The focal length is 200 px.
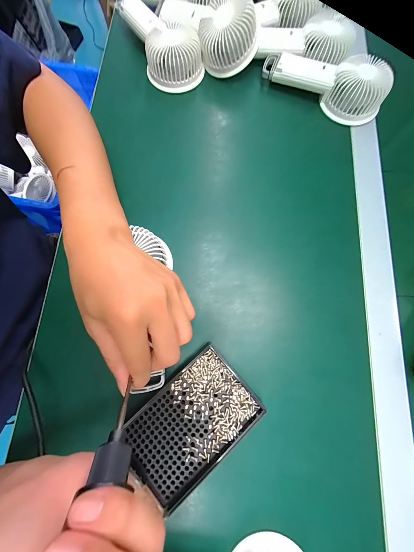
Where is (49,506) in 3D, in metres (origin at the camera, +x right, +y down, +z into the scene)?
(-0.079, 0.116, 0.103)

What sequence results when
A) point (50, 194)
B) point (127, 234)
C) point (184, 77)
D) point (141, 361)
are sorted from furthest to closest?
point (50, 194) → point (184, 77) → point (127, 234) → point (141, 361)

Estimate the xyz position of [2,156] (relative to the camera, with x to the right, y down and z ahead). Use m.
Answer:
(-0.225, -0.131, 0.223)

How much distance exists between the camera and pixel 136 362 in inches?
5.96

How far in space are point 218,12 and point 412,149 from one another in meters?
0.933

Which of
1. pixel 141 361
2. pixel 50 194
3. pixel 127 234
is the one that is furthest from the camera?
pixel 50 194

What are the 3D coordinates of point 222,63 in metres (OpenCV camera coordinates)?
(0.022, -0.304, 0.292)

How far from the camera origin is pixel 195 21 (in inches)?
10.57

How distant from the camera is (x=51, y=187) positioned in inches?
19.57

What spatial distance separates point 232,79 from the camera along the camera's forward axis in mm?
318

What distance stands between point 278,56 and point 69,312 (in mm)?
492

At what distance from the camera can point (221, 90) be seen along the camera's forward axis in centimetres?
31.8

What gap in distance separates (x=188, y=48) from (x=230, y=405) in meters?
0.472

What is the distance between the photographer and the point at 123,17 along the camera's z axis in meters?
0.310

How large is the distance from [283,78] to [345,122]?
115mm

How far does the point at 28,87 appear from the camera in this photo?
0.209 metres

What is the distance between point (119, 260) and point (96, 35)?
1832 millimetres

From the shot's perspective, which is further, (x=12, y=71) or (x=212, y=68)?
(x=212, y=68)

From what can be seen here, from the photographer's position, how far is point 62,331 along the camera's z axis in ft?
0.844

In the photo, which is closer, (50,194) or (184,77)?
(184,77)

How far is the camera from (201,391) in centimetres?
21.9

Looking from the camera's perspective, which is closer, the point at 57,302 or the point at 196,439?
the point at 196,439

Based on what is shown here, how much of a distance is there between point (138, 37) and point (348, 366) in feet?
2.731
